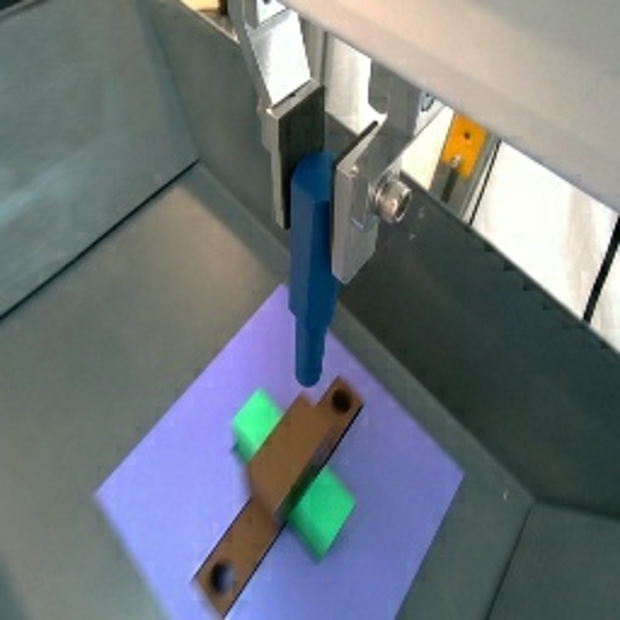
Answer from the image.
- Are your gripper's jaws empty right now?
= No, they're holding something.
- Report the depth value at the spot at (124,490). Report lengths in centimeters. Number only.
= 32.0
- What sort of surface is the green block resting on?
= A flat purple sheet in a grey bin
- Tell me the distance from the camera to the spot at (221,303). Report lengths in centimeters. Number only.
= 46.5
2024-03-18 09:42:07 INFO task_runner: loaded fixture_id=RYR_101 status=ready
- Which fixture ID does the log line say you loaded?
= RYR_101
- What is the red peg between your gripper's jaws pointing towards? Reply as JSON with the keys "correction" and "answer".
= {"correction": "The peg is blue, not red.", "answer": "It points down towards the brown piece with holes."}
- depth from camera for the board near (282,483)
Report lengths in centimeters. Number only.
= 25.3
